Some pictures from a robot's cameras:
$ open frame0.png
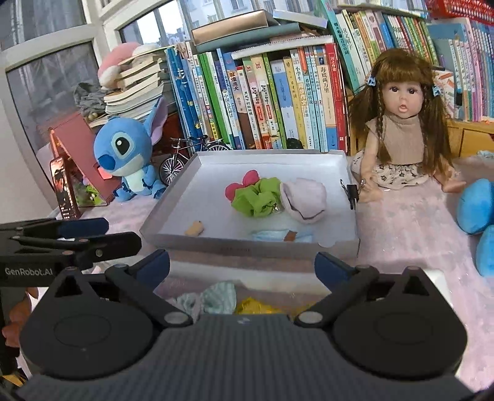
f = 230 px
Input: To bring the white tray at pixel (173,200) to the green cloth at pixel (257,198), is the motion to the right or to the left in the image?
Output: right
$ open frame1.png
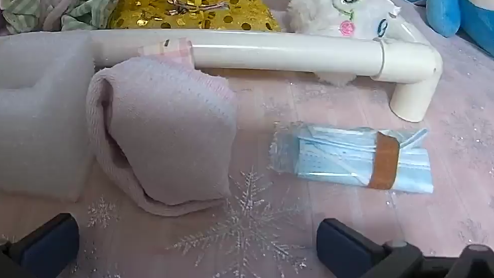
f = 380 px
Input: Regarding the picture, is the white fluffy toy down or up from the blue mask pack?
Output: up
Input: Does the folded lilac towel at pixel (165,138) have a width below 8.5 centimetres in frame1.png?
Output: yes
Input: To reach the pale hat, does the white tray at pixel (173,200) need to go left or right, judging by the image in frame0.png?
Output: right
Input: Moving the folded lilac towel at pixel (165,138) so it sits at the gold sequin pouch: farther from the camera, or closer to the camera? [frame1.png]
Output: farther
